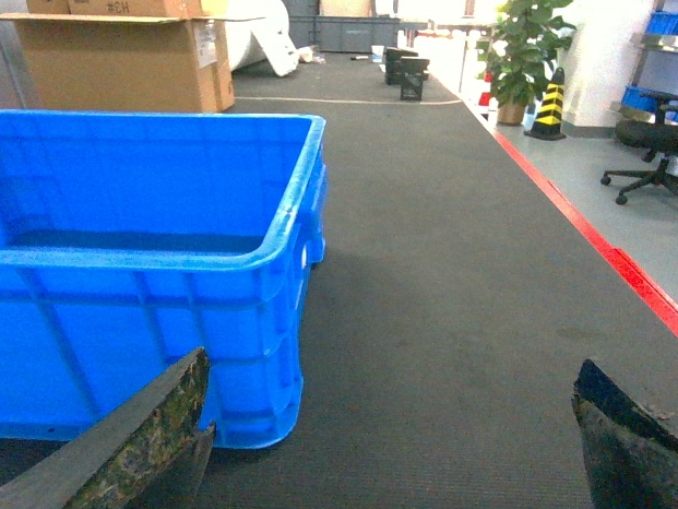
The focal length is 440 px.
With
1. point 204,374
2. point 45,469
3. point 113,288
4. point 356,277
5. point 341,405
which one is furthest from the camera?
point 356,277

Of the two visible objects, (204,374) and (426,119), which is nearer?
(204,374)

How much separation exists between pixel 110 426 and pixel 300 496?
26.8 cm

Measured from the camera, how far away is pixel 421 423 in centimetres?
35.4

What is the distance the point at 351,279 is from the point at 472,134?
0.77 metres

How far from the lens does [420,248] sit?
618 mm

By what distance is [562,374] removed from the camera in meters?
0.40

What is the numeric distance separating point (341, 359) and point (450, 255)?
0.26m

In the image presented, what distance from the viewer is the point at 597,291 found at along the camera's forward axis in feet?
1.73

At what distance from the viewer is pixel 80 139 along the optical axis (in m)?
0.54

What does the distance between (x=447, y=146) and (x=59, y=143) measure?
79.5 cm

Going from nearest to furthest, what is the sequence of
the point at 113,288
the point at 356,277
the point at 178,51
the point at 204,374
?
the point at 204,374 < the point at 113,288 < the point at 356,277 < the point at 178,51

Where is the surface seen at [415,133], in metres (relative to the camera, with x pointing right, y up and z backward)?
(0.201, 0.317, -1.154)

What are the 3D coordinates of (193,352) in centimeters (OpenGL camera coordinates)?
(-3.3, -2.2, -9.9)

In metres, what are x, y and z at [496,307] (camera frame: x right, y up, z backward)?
(0.179, -0.060, -0.495)

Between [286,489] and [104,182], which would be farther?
[104,182]

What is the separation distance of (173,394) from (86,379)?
0.26m

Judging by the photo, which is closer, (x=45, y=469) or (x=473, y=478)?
(x=45, y=469)

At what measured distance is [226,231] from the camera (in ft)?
1.95

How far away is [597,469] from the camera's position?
0.09 metres

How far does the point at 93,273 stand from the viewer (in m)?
0.25

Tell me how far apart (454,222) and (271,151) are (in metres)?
0.32

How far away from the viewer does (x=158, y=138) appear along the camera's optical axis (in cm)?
53.3
